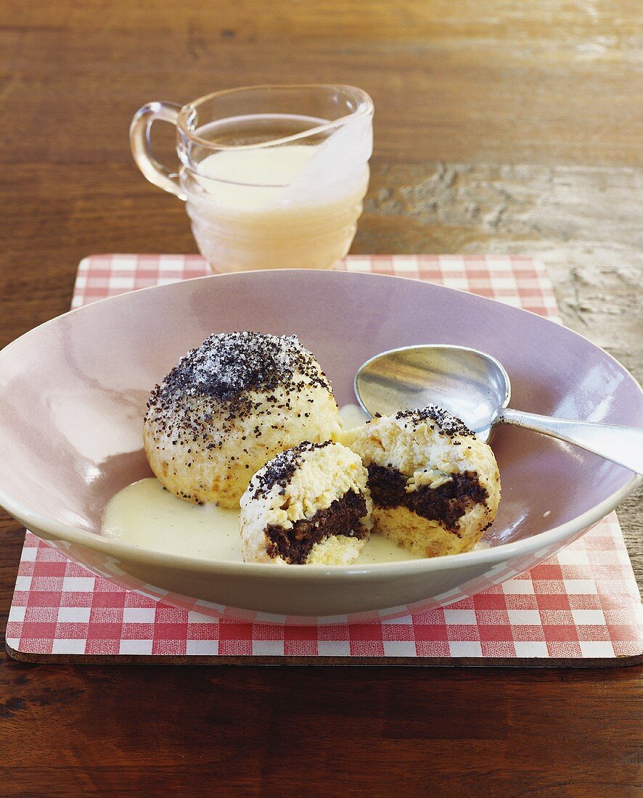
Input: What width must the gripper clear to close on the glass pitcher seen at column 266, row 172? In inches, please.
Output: About 4.3 in across.
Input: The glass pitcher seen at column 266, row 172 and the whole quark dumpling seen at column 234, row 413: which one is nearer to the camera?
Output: It looks like the whole quark dumpling is nearer.
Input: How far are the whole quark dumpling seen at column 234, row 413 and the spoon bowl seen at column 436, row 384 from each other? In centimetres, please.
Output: Around 8.8 cm, point to point.
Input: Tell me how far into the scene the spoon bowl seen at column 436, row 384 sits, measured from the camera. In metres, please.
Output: Somewhere near 0.547 m.
